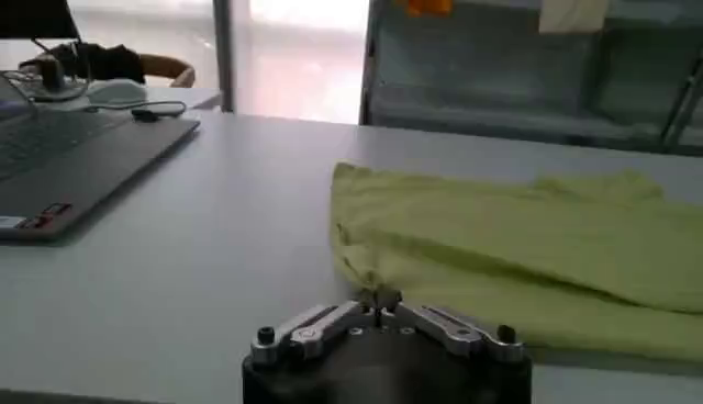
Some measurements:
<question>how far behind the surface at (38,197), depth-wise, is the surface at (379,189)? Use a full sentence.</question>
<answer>The depth of the surface at (379,189) minus the depth of the surface at (38,197) comes out to 4.3 inches.</answer>
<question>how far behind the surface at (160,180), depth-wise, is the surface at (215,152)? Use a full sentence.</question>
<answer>The depth of the surface at (215,152) minus the depth of the surface at (160,180) comes out to 3.9 inches.</answer>
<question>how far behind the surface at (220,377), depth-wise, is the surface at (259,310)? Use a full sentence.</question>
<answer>The depth of the surface at (259,310) minus the depth of the surface at (220,377) comes out to 1.9 inches.</answer>
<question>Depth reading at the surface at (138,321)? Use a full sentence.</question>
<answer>The distance between the lens and the surface at (138,321) is 9.0 inches.</answer>
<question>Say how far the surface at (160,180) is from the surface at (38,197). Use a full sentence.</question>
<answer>A straight line from the surface at (160,180) to the surface at (38,197) would be 4.3 inches long.</answer>
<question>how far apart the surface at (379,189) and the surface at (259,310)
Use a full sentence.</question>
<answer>The real-world distance between the surface at (379,189) and the surface at (259,310) is approximately 9.1 inches.</answer>
